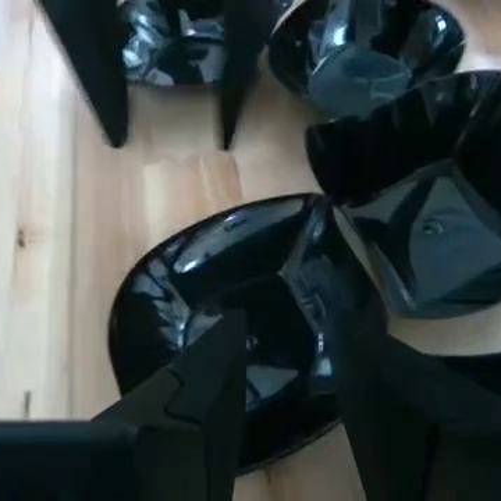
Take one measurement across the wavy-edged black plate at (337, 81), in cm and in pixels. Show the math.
True span ≈ 8.5 cm
Edge pixels: (269, 57), (461, 57)
Apparent span = 461 - 269 = 192 px
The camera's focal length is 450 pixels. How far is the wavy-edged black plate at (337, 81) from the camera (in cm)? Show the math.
Depth = focal length · true span / apparent span = 450 · 8.5 / 192 = 19.9 cm
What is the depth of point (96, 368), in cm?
17.1
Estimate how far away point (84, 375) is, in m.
0.170
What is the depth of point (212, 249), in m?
0.161
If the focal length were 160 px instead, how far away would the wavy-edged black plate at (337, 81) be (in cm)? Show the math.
Depth = focal length · true span / apparent span = 160 · 8.5 / 192 = 7.1 cm
